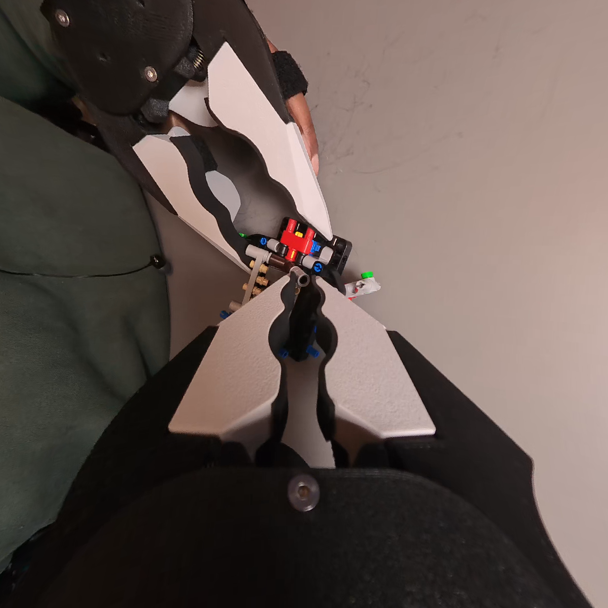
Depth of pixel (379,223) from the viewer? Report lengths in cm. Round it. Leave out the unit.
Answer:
17
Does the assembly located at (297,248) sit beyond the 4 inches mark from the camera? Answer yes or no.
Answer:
yes
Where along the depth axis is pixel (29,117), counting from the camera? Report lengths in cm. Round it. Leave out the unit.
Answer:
24
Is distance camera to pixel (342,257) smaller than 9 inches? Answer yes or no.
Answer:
yes
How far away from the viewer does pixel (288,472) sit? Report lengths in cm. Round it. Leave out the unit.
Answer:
5
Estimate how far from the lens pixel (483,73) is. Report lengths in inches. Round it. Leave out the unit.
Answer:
5
